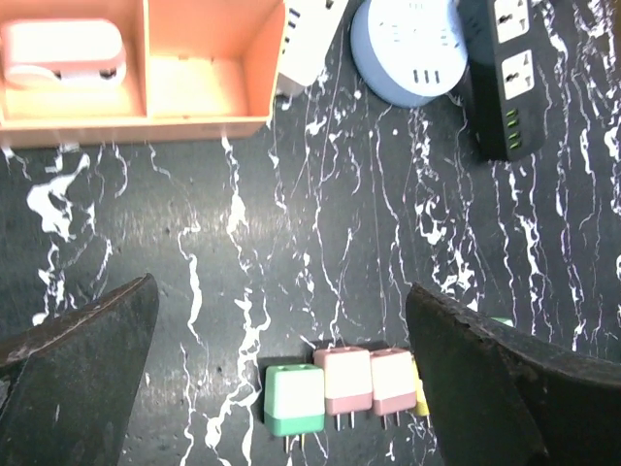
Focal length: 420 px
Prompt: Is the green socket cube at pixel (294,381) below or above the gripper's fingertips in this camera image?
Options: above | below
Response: below

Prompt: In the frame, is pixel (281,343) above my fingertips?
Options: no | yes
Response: no

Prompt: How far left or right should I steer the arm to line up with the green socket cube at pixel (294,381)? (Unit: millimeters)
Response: right 9 mm

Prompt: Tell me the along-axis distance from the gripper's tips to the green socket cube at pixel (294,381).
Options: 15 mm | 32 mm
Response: 32 mm

